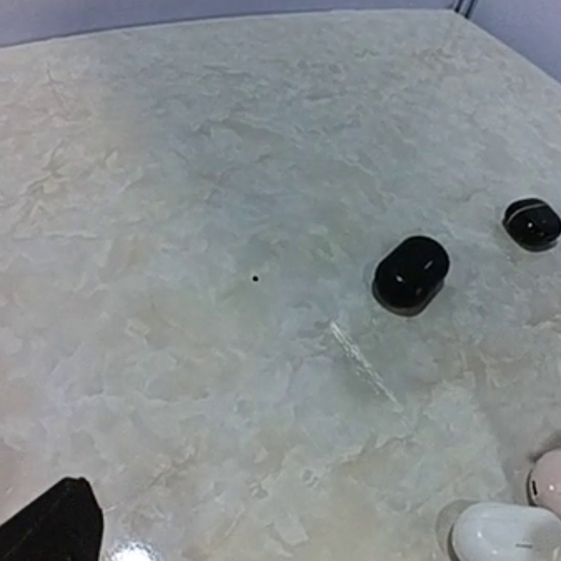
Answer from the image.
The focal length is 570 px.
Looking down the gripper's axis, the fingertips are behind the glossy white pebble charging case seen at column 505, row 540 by 9.6 centimetres.
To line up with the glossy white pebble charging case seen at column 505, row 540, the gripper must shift right.
